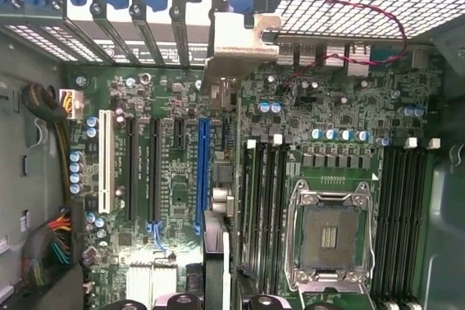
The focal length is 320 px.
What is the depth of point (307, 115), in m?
0.279
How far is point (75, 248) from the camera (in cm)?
26.9
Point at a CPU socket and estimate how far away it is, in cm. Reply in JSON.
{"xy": [329, 224], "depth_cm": 28.8}
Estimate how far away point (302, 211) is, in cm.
28.7
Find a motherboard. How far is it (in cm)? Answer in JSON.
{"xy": [321, 152], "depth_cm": 28.3}
